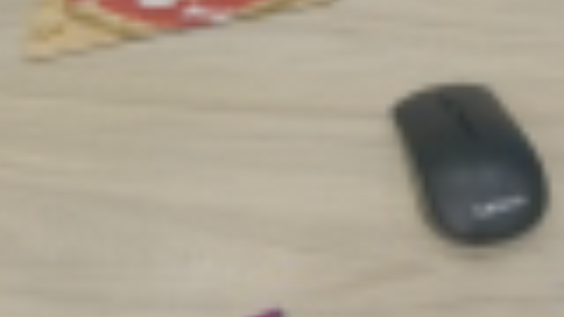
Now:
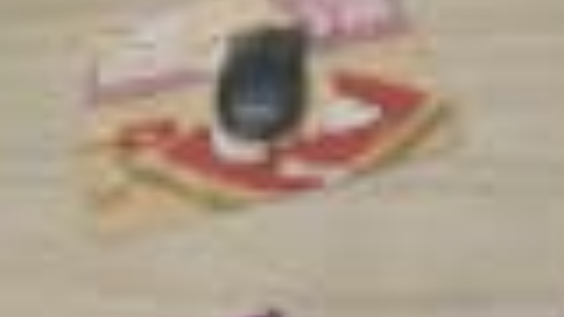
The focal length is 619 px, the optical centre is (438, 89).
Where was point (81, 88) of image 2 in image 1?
out of view
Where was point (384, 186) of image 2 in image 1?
[262, 26]
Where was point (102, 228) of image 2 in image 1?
[33, 52]
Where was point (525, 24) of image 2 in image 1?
out of view
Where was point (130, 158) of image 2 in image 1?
[72, 7]
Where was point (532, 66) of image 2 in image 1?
out of view
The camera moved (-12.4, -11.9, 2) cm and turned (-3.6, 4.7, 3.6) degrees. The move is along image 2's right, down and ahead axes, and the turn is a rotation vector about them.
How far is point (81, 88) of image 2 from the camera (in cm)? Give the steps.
Match in image 1: out of view, so can't triangulate
Depth ≈ 42.3 cm
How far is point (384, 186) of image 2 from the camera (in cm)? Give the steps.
Match in image 1: (262, 26)
Lens distortion: small
With the camera's turn undone = (262, 26) rotated by (3.6, -4.7, -3.6) degrees = (199, -3)
Parallax in y = -3 - 186 = -189 px
Pixels from centre = -3 - 89 = -92 px
Depth = (focal length · move down - pixels from centre · move ahead) / parallax = (619 · (-11.9) - (-92) · 2) / (-189) = (-7366.1 - (-184)) / (-189) = -7182.1 / (-189) = 38.0 cm
